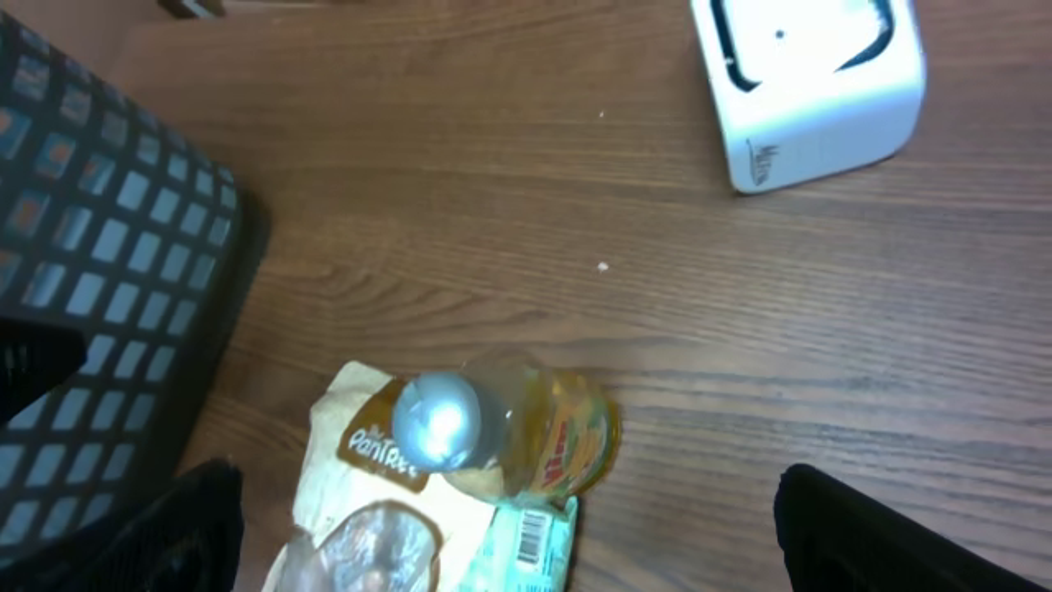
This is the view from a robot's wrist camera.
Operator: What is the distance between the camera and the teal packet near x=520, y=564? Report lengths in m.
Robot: Measured from the camera, the teal packet near x=520, y=564 is 0.276 meters away.
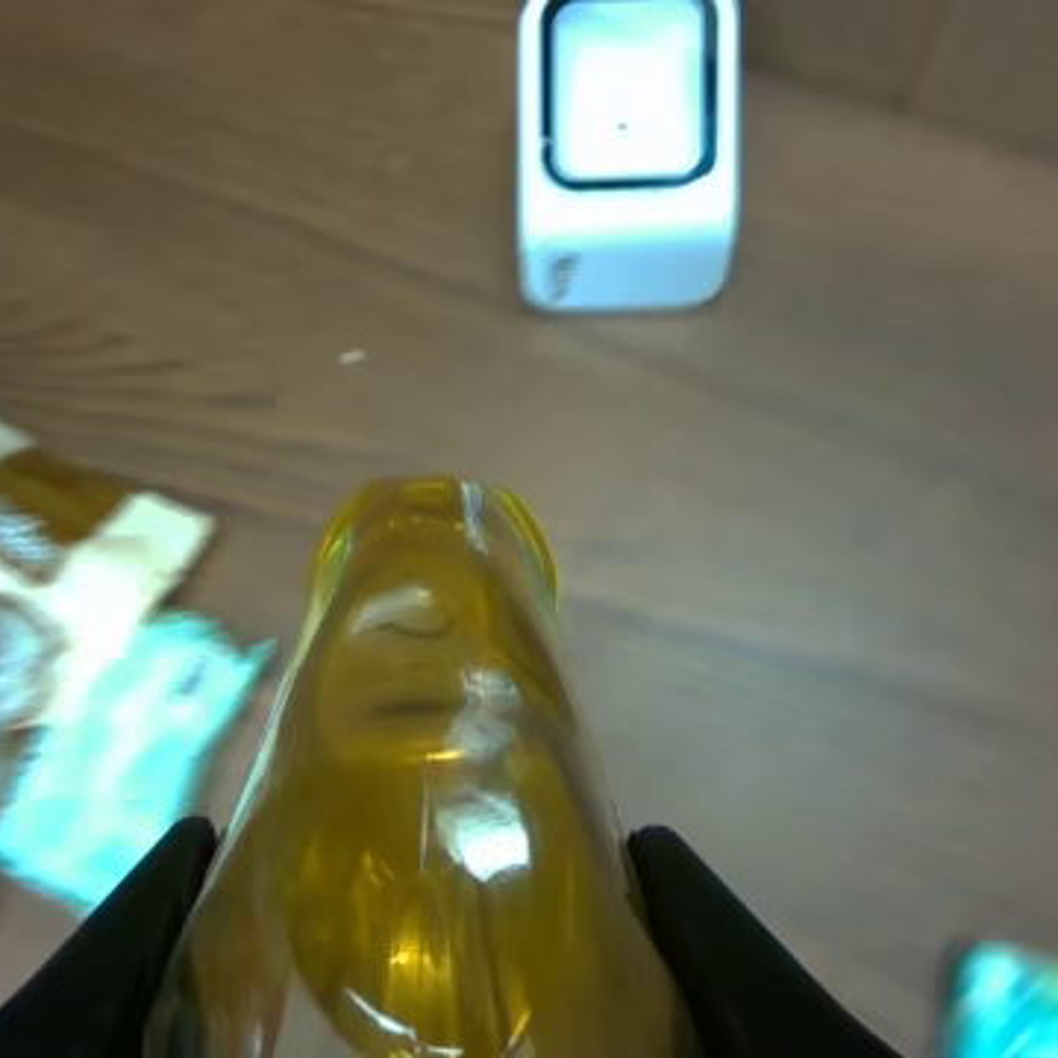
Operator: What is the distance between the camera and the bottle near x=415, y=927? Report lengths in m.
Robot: Measured from the camera, the bottle near x=415, y=927 is 0.078 meters away.
